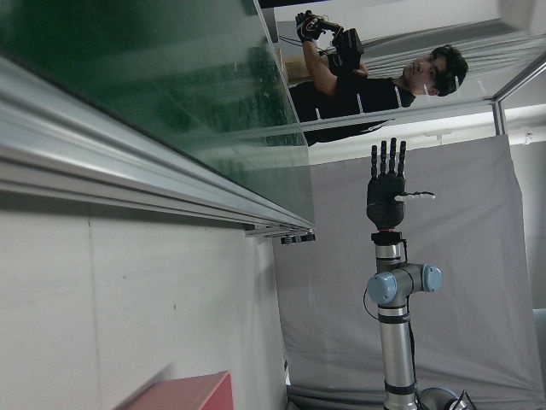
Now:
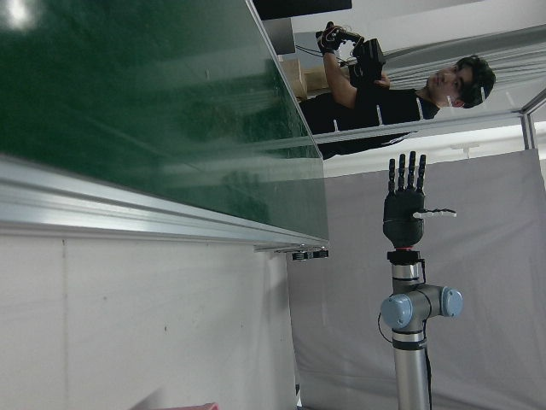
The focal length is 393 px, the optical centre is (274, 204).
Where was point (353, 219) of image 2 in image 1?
[336, 205]
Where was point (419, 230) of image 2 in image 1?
[400, 212]
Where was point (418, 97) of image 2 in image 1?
[396, 86]
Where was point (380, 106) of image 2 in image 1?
[360, 94]
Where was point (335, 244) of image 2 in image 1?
[321, 229]
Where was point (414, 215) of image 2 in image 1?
[395, 198]
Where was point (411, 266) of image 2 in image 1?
[394, 247]
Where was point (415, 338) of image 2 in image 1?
[400, 312]
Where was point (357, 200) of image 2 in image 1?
[340, 186]
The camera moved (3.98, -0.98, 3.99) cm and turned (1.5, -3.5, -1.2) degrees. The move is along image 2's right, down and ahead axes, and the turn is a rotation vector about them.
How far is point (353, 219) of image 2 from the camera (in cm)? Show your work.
In image 1: (336, 205)
Lens distortion: small
Without the rotation = (336, 205) rotated by (-1.5, 3.5, 1.2) degrees = (361, 217)
Parallax in x = 361 - 353 = 8 px, too small to triangulate
Depth: about 148.9 cm
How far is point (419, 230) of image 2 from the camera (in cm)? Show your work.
In image 1: (400, 212)
Lens distortion: small
Without the rotation = (400, 212) rotated by (-1.5, 3.5, 1.2) degrees = (427, 226)
Parallax in x = 427 - 419 = 8 px, too small to triangulate
Depth: about 109.8 cm
